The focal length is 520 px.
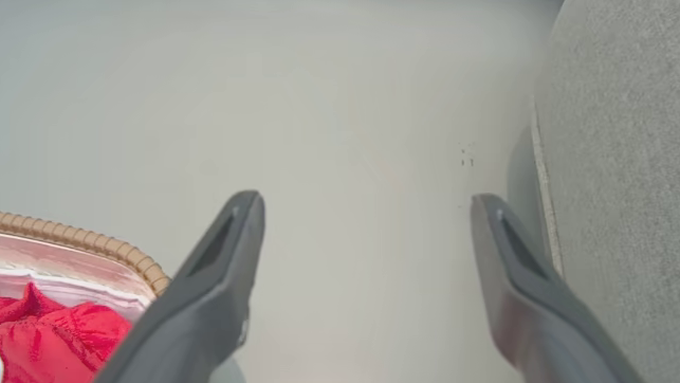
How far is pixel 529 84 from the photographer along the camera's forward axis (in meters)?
0.537

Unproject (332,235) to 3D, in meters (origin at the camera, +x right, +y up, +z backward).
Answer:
(-0.006, -0.038, -0.450)

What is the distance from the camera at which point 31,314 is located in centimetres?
32.7

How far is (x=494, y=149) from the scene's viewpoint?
49.5 cm

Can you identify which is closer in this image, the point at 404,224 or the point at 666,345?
the point at 666,345

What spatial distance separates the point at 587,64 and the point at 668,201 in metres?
0.109

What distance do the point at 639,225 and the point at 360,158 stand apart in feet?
0.981

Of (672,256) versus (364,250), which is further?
(364,250)

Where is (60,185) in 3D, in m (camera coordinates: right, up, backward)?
(-0.258, 0.005, -0.482)

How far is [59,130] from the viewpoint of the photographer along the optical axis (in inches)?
20.27

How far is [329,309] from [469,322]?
4.31 inches

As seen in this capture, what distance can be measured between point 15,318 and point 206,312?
29.8 centimetres

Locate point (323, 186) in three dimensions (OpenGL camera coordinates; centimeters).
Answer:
(-1.5, 0.4, -47.6)

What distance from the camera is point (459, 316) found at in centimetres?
41.2

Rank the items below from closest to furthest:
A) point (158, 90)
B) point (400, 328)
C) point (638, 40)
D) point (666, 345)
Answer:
point (666, 345) < point (638, 40) < point (400, 328) < point (158, 90)

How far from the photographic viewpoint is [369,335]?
40.6 cm

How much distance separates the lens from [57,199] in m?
0.473

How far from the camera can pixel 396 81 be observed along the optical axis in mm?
540

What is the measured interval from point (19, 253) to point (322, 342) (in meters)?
0.215

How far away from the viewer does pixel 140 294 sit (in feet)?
0.998

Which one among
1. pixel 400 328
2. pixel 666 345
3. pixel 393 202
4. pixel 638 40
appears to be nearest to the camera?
pixel 666 345

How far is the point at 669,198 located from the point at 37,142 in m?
0.526

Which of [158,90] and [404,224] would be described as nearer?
[404,224]
